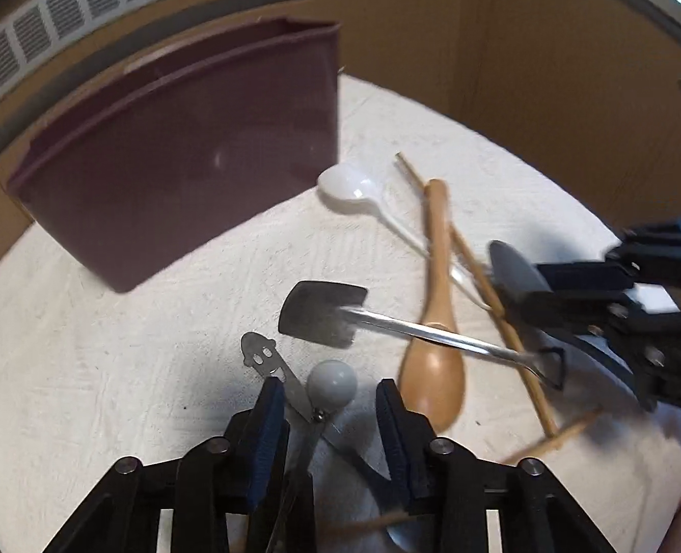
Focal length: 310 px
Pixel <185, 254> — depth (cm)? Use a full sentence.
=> Pixel <185, 254> has a depth from the camera of 16.1 centimeters.
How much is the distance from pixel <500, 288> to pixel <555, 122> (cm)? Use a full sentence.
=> As the crow flies, pixel <500, 288> to pixel <555, 122> is 62.7 centimeters.
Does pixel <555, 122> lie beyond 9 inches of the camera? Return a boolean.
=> true
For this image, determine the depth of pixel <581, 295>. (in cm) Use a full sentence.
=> From where the picture was taken, pixel <581, 295> is about 10.8 centimeters away.
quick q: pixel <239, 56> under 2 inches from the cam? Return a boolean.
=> false
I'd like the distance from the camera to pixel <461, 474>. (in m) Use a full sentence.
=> The depth of pixel <461, 474> is 0.060 meters.
